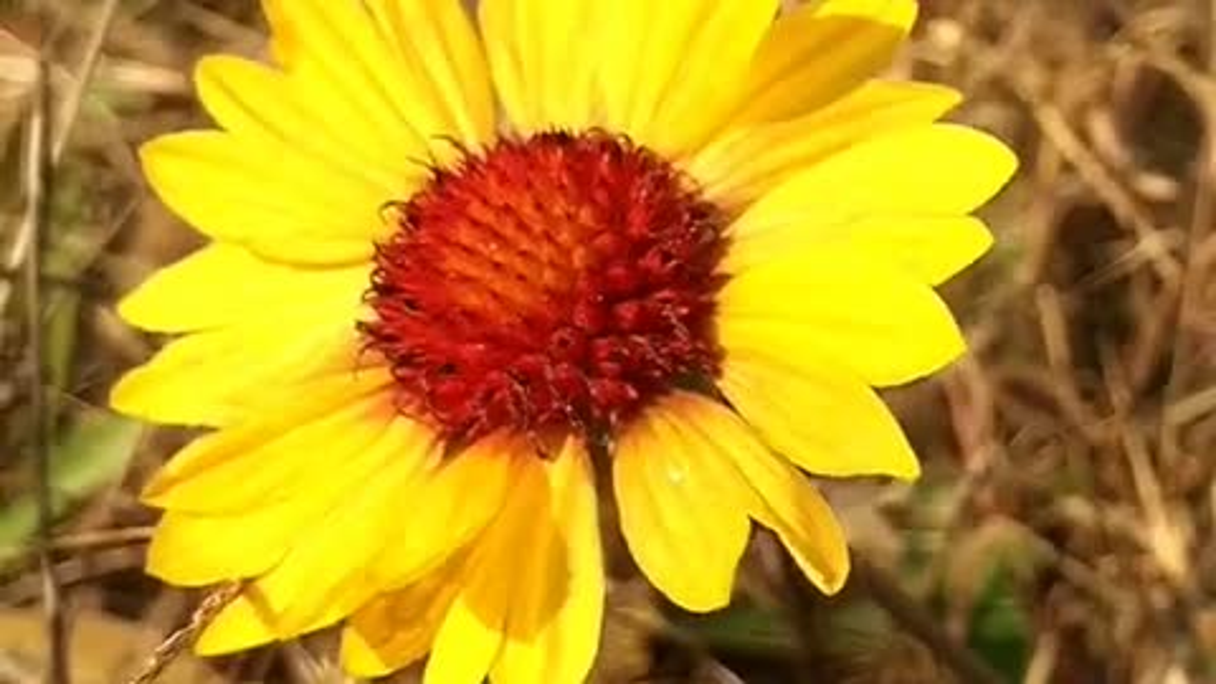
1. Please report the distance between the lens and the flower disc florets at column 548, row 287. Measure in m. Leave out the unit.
0.260
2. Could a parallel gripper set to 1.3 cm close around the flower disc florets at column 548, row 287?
nope
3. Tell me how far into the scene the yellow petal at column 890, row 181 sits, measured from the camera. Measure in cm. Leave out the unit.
25.4
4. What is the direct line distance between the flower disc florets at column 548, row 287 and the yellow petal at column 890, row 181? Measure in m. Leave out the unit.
0.025
